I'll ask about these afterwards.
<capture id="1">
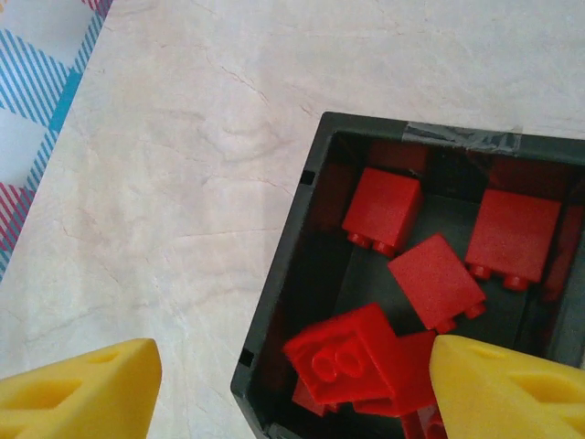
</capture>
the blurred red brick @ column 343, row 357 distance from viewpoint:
15.1 centimetres.
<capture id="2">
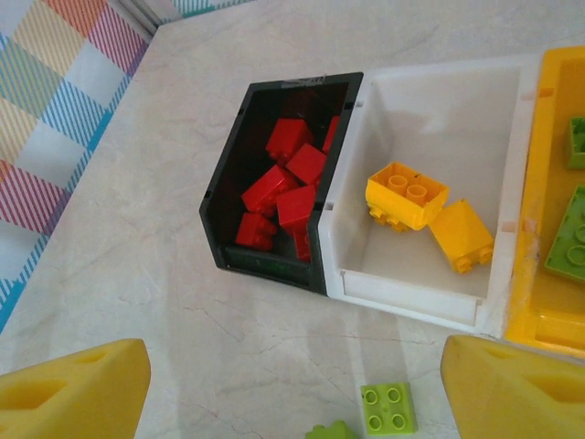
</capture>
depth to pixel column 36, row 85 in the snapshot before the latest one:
46.0 centimetres.
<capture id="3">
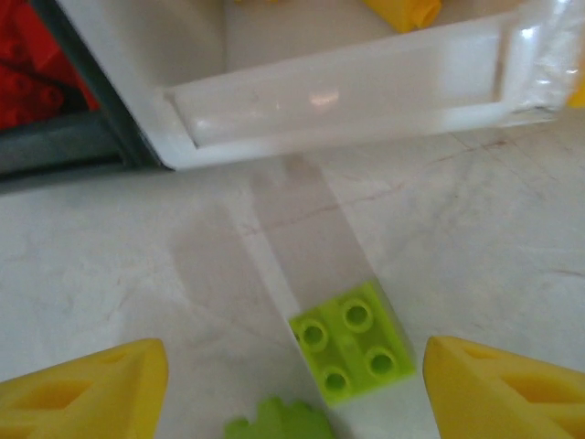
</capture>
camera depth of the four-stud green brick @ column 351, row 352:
11.4 centimetres.
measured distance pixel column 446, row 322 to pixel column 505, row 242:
3.4 centimetres.
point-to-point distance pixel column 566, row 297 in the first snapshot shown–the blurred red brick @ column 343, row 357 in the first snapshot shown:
8.3 centimetres.
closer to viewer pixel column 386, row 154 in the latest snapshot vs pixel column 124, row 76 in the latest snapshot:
Pixel column 124, row 76 in the latest snapshot.
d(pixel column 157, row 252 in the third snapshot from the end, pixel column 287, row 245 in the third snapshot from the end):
18.8 centimetres.
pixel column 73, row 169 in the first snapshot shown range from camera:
40.7 centimetres.
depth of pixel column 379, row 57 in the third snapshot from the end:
25.9 centimetres.
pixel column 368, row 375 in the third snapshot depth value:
11.2 centimetres.
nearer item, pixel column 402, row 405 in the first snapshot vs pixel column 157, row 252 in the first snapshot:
Pixel column 402, row 405 in the first snapshot.
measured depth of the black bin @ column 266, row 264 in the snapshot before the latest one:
31.4 centimetres.
